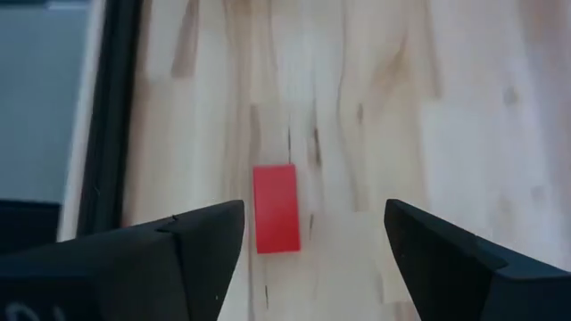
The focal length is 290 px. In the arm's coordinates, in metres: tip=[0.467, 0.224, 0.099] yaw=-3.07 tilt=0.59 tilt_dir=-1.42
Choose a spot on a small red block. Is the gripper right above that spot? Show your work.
Small red block: pixel (275, 207)
Where the gripper would land: (310, 223)
Offset right in the image ≈ -0.024 m
Offset up in the image ≈ 0.011 m
Image right, in the arm's axes = (cos(yaw), sin(yaw)) = (cos(-3.07), sin(-3.07)) = (-0.997, -0.072)
Image up, in the arm's axes = (-sin(yaw), cos(yaw)) = (0.072, -0.997)
Move = offset right · image right + offset up · image up = -0.024 · (-0.997, -0.072) + 0.011 · (0.072, -0.997) = (0.025, -0.009) m
New position = tip + move = (0.467, 0.224) + (0.025, -0.009) = (0.492, 0.215) m
Distance to move = √(0.025² + (-0.009)²) = 0.027 m
Lined up (within 0.02 m)? 0.027 ≥ 0.02, so no
